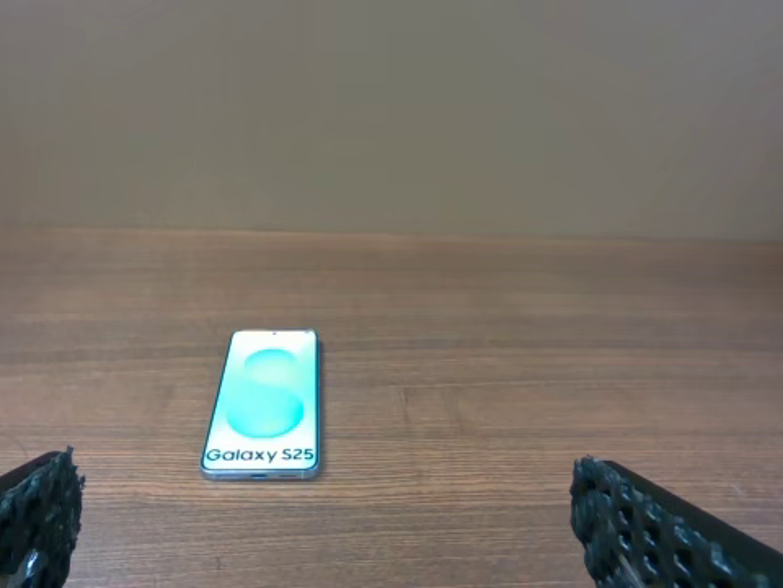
lateral correction for the phone at (263,407): 1.9 inches to the left.
axial distance tip to the phone at (263,407): 8.2 inches.
